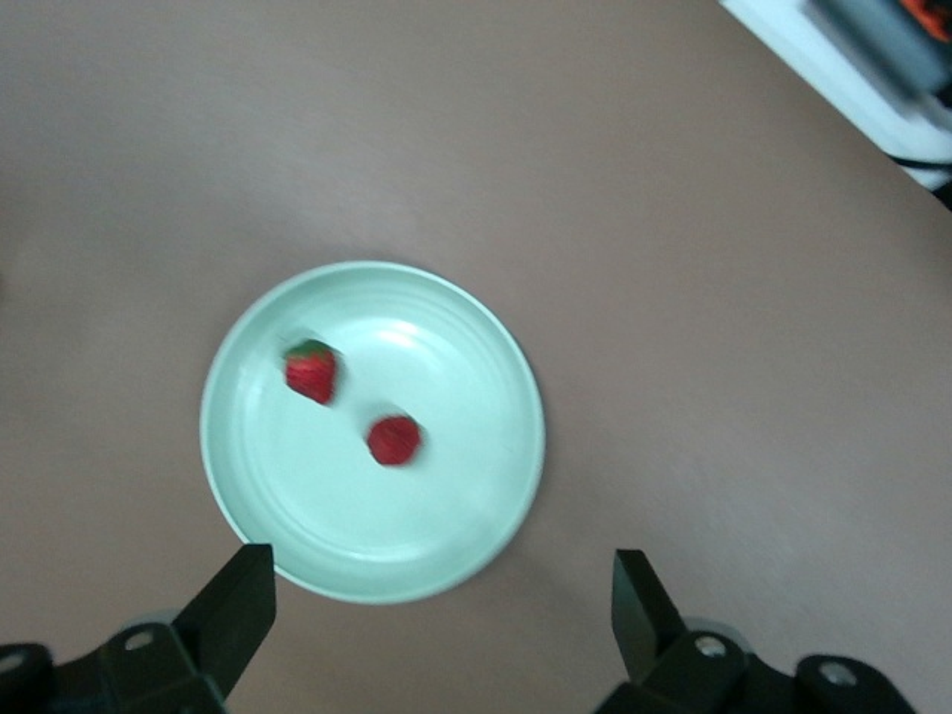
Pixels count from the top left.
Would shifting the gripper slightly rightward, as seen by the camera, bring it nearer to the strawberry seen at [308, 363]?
no
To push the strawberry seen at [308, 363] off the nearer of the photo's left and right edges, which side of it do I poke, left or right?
right
